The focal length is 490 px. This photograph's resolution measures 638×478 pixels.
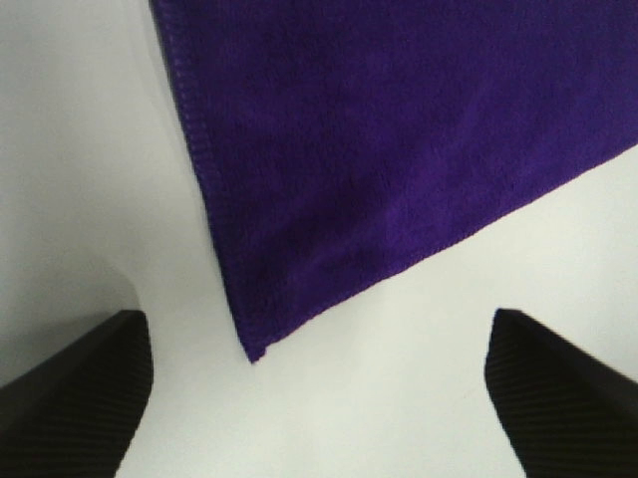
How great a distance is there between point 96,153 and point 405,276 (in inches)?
4.25

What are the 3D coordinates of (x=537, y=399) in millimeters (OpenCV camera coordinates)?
(44, 36, 99)

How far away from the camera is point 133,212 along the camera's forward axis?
0.12 m

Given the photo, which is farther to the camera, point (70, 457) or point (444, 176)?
point (444, 176)

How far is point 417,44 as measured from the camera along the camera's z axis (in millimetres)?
159

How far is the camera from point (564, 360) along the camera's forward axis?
9.2 cm

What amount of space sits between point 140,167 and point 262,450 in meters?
0.09

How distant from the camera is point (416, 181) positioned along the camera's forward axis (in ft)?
0.55

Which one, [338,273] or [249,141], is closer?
[249,141]

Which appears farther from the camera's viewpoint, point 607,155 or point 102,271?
point 607,155

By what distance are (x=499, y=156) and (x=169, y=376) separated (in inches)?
5.61

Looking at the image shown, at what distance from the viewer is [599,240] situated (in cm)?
25.1

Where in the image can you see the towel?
[399,149]

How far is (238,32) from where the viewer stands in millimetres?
125

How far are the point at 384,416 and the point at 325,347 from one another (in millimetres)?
43

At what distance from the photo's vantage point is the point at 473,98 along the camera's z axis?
7.02 inches

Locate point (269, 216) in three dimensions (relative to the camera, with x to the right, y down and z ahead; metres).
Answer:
(-0.013, 0.000, 0.138)

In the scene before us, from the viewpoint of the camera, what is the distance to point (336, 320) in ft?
0.52
